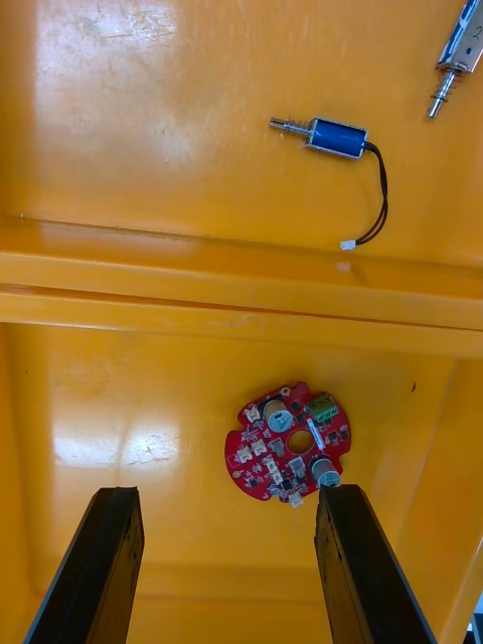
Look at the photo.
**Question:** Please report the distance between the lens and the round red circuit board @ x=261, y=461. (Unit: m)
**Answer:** roughly 0.272 m

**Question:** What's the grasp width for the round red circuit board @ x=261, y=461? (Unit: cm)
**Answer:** roughly 9.1 cm

